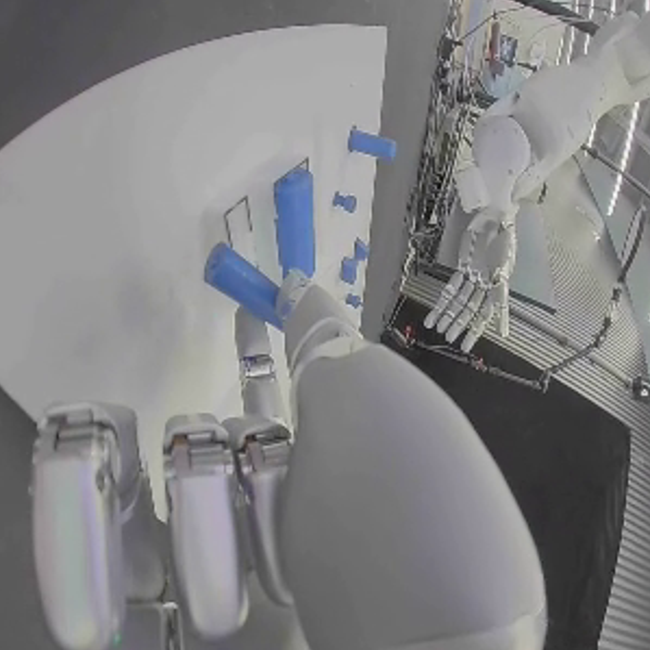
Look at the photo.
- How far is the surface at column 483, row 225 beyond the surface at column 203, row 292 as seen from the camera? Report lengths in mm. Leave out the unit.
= 234
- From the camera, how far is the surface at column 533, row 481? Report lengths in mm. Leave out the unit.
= 927
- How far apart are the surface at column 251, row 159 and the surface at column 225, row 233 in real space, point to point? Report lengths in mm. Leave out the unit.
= 39
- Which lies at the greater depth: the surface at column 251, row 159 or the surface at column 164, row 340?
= surface at column 251, row 159
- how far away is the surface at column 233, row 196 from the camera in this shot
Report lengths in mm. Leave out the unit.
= 158
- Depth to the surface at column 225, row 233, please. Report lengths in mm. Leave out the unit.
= 160
